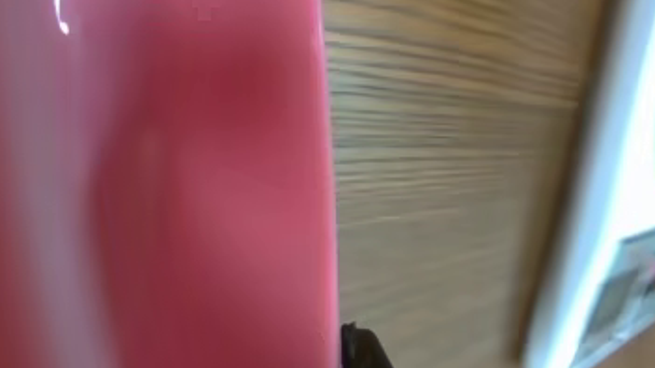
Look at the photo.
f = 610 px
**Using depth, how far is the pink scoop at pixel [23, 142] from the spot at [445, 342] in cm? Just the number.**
13.7

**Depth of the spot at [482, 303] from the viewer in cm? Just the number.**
19.1

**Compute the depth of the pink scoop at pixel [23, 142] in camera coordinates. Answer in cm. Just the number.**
7.3

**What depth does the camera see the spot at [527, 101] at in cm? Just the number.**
17.7

